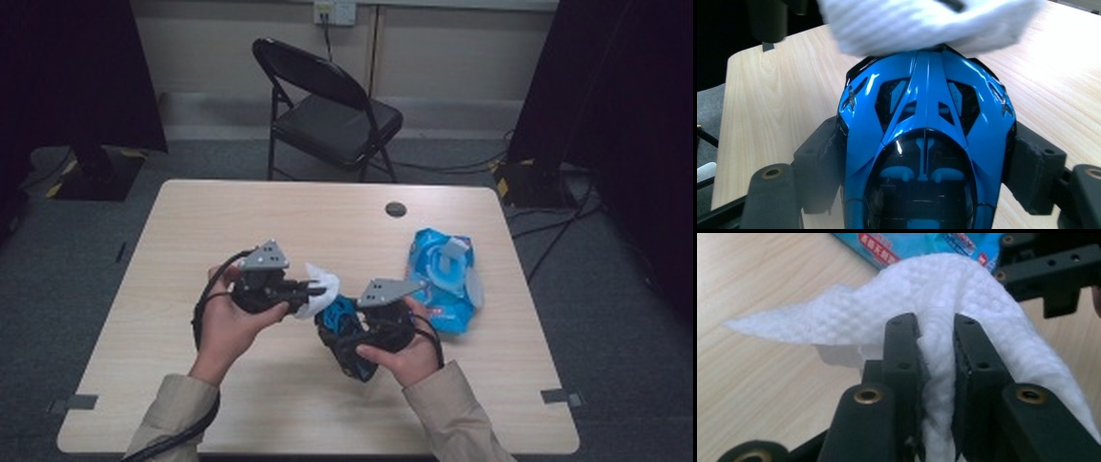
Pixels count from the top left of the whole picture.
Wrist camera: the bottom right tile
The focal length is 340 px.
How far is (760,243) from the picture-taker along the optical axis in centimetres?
33.8

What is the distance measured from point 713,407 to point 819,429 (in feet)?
0.24

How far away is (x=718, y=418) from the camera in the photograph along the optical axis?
0.746 ft

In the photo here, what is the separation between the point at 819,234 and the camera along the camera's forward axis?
36.2 cm

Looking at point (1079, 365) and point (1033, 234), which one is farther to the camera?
point (1079, 365)

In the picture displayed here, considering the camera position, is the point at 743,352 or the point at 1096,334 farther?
the point at 1096,334

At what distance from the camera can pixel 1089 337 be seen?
13.00 inches

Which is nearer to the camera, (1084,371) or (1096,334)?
(1084,371)

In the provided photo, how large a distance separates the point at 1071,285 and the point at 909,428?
12.1 centimetres

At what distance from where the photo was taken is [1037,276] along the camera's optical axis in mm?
153

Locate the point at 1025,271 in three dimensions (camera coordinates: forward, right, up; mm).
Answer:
(155, 58, 35)

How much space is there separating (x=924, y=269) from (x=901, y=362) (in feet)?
0.20

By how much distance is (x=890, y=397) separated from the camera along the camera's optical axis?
0.07m

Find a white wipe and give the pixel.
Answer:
(934, 293)

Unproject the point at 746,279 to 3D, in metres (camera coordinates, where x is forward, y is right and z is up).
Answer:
(0.306, -0.140, 0.062)

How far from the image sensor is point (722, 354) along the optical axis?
0.26m

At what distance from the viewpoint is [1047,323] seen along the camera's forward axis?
0.33 metres

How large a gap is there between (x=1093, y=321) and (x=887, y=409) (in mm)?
347
